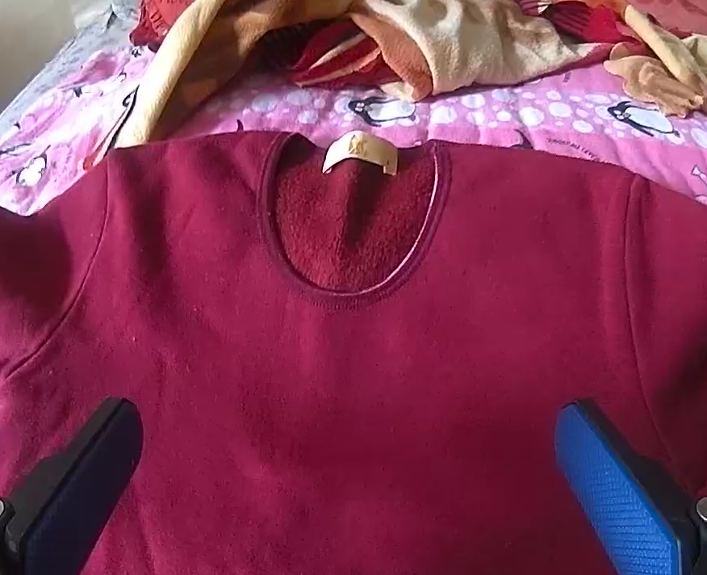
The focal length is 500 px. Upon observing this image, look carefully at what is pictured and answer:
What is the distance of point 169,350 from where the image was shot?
0.833 feet

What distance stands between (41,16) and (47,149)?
118.1 cm

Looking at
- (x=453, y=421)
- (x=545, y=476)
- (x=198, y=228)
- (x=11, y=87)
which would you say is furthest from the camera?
(x=11, y=87)

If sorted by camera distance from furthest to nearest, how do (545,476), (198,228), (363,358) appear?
1. (198,228)
2. (363,358)
3. (545,476)

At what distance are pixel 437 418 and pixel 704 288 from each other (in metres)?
0.143

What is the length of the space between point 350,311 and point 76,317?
16.2 centimetres

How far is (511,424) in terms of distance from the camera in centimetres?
21.2

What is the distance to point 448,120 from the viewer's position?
1.033 feet

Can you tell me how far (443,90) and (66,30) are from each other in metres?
1.343

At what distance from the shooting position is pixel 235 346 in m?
0.254

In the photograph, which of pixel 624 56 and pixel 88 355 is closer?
pixel 88 355

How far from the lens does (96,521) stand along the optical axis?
8.2 centimetres

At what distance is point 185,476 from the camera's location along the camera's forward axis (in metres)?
0.217

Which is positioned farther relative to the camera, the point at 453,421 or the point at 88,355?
the point at 88,355

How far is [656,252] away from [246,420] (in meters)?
0.217

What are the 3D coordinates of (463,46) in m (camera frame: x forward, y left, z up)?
(0.320, -0.080, 0.171)

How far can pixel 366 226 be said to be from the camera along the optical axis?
260mm

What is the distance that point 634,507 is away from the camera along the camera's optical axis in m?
0.074

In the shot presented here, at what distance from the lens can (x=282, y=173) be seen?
11.13 inches

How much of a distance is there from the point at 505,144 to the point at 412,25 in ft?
0.364

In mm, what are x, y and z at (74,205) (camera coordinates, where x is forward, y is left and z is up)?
(290, 185, 53)

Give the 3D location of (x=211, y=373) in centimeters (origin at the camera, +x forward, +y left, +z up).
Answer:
(24.8, 7.3, -4.5)

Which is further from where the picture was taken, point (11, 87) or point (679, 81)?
point (11, 87)
